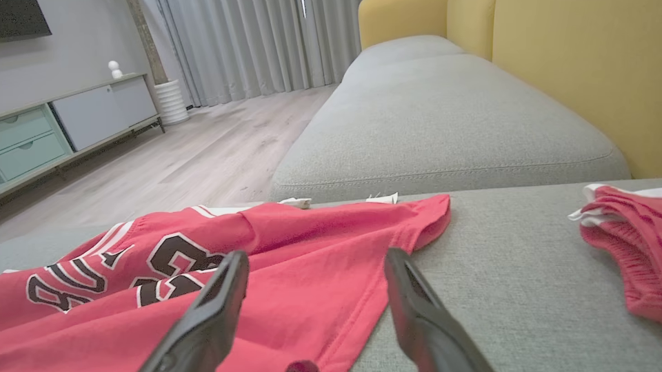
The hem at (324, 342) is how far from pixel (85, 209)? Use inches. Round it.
73 in
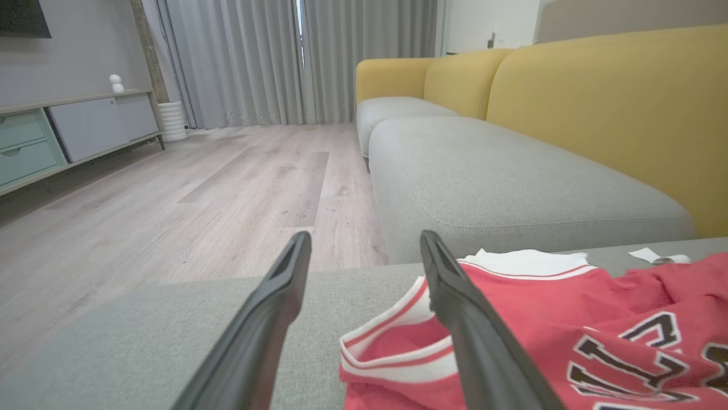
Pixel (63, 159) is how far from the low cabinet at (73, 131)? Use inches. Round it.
7 in
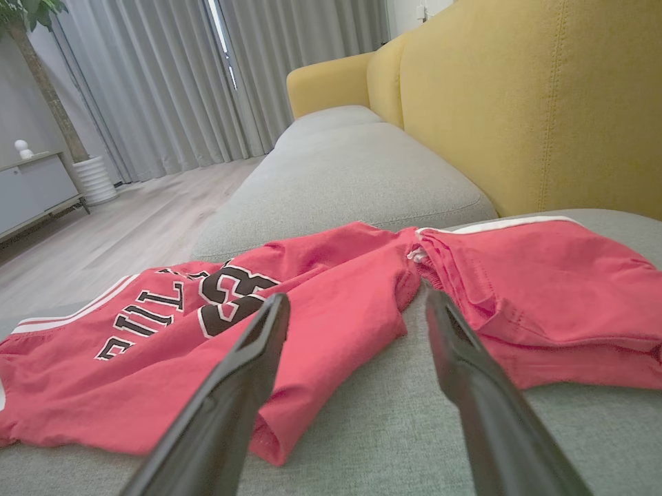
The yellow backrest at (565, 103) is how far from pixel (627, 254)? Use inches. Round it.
12 in
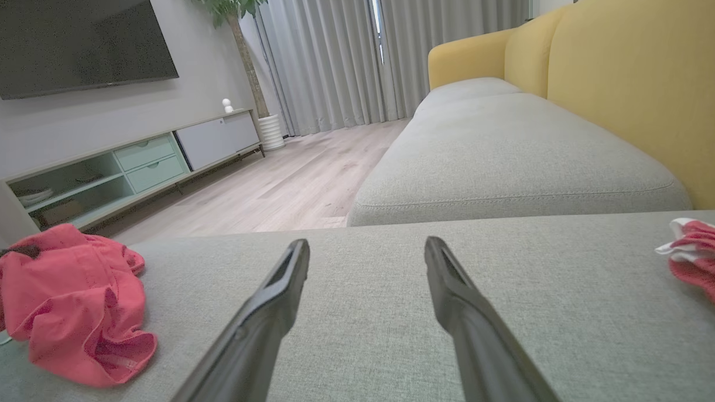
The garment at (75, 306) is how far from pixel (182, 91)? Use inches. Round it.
115 in
